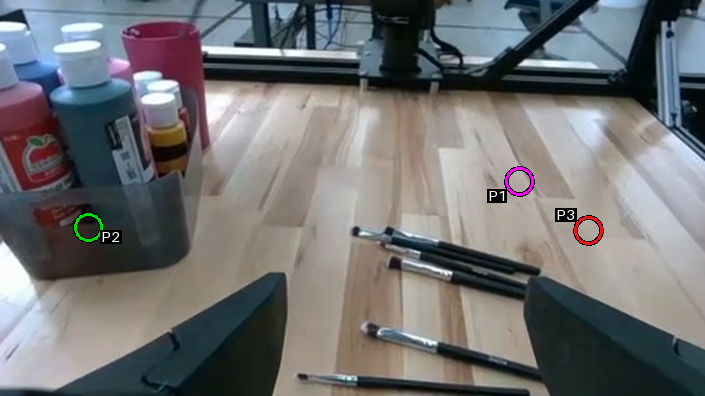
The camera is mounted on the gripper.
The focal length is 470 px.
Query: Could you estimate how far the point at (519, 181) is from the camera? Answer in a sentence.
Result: The point at (519, 181) lies at roughly 50.0 cm from the camera.
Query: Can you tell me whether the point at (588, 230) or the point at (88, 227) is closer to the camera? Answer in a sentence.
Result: Looking at the point at (588, 230) and the point at (88, 227), the camera sits closer to the point at (88, 227).
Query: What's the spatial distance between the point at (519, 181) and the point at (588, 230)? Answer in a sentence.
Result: A string stretched from the point at (519, 181) to the point at (588, 230) would measure 9.7 cm.
